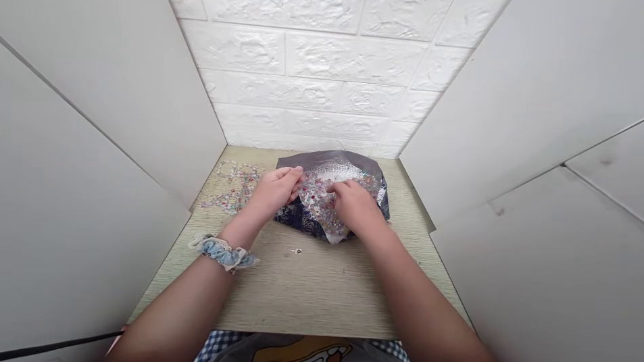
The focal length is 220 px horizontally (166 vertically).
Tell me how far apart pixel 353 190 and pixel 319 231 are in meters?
0.095

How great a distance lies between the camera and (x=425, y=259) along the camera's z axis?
13.56 inches

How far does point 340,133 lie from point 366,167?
10.8cm

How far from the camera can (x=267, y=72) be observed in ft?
1.058

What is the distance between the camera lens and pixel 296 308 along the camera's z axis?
0.895 feet

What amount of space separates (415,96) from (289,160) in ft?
0.901

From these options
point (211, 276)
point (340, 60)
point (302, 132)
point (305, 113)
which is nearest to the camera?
point (211, 276)

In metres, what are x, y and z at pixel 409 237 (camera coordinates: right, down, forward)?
(0.143, 0.123, 0.368)

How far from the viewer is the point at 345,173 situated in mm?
441

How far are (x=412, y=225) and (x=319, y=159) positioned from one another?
0.236 metres

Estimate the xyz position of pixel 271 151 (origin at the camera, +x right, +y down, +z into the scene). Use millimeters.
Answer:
(-114, -91, 481)

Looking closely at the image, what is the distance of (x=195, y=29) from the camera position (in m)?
0.271

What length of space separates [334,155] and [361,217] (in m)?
0.186

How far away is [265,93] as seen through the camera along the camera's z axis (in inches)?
14.07

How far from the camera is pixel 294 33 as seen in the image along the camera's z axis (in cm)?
27.5

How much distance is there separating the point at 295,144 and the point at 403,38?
0.295m

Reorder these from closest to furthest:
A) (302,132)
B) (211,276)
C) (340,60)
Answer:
(211,276)
(340,60)
(302,132)

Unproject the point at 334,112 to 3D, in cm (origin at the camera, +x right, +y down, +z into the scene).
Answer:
(2.3, -17.0, 39.4)

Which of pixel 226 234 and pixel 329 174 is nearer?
pixel 226 234

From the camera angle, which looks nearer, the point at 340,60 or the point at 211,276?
the point at 211,276

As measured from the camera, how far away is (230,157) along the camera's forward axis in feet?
1.474

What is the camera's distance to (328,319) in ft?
0.886

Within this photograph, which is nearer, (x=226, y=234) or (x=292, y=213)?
(x=226, y=234)
